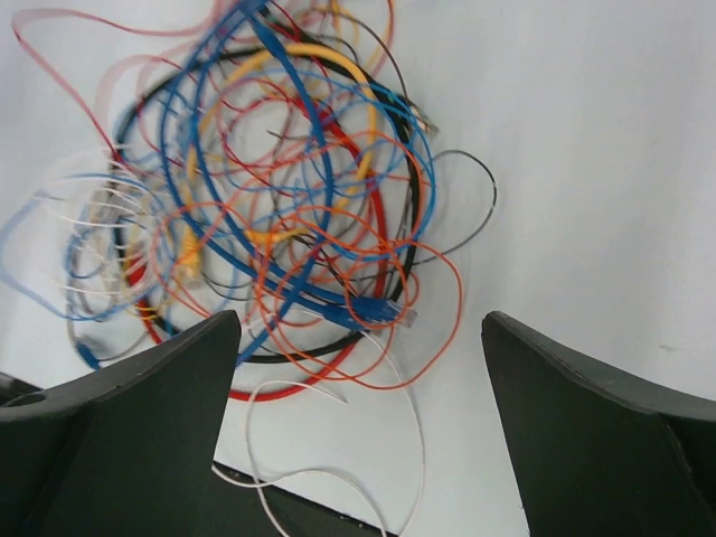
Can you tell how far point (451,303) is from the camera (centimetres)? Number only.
29.4
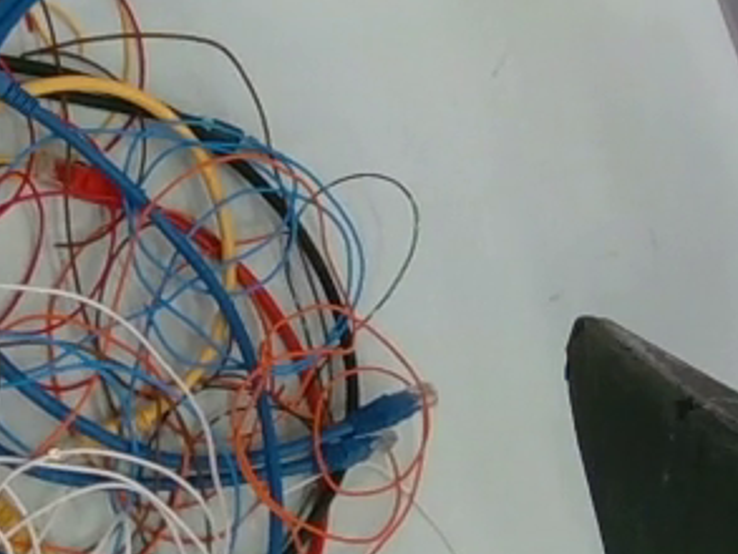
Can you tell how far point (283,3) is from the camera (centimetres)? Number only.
49.7
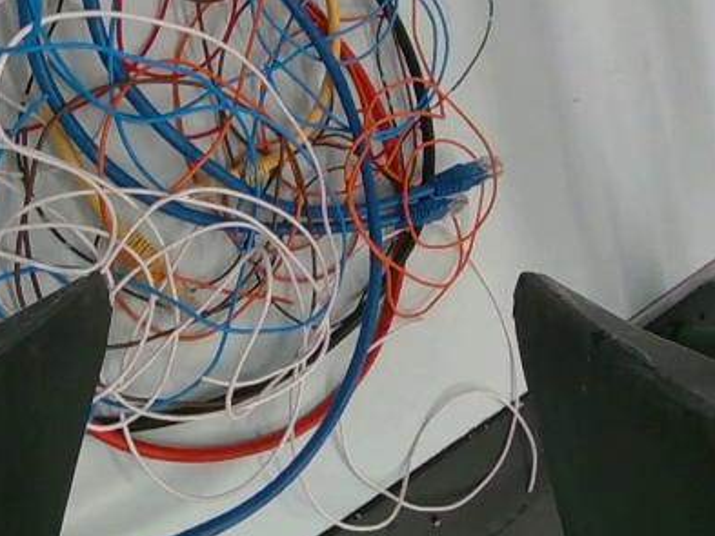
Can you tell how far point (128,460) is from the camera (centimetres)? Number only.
29.0
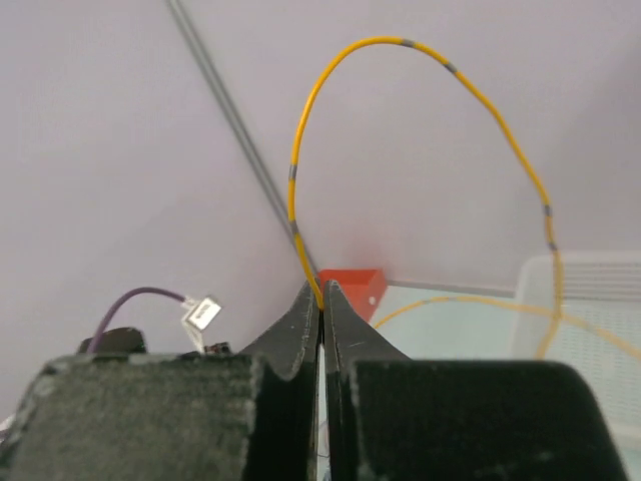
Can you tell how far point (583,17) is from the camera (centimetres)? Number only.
52.7
